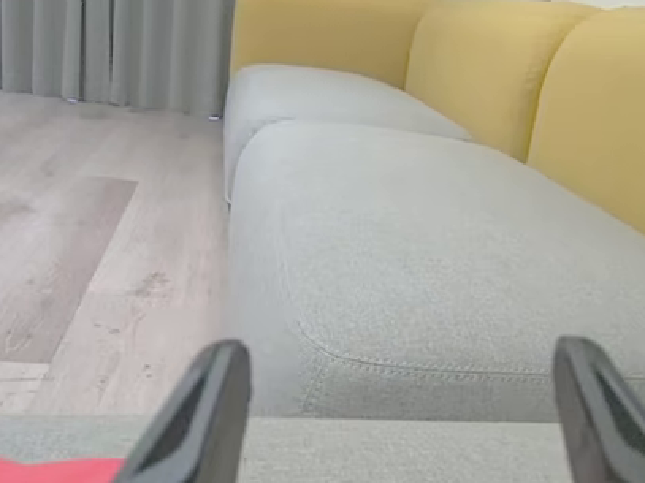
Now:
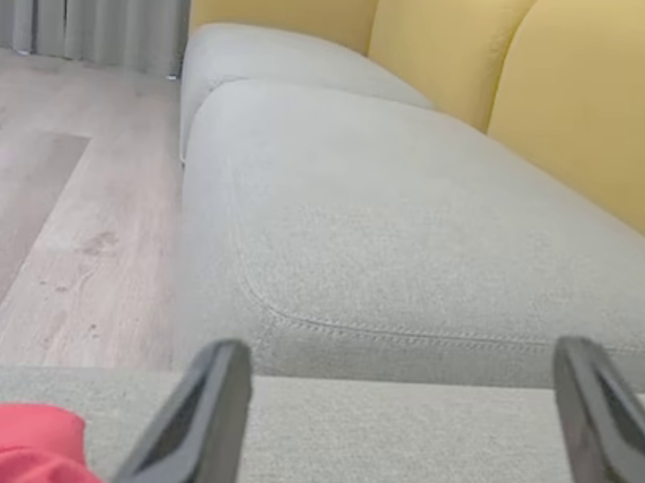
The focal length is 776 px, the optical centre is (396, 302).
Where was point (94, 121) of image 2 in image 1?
[141, 164]
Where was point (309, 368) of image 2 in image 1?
[363, 408]
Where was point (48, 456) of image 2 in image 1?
out of view
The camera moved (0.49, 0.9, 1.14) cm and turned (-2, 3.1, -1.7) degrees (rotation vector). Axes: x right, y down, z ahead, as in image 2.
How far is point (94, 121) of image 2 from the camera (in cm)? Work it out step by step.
Match in image 1: (141, 164)
Lens distortion: small
Corrected for the turn = (141, 164) rotated by (2, -3.1, 1.7) degrees = (96, 125)
Parallax in y = 125 - 121 = 4 px, too small to triangulate
Depth by eye ≈ 238.3 cm
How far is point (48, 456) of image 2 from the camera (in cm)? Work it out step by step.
Match in image 1: out of view, so can't triangulate
Depth by eye ≈ 22.0 cm
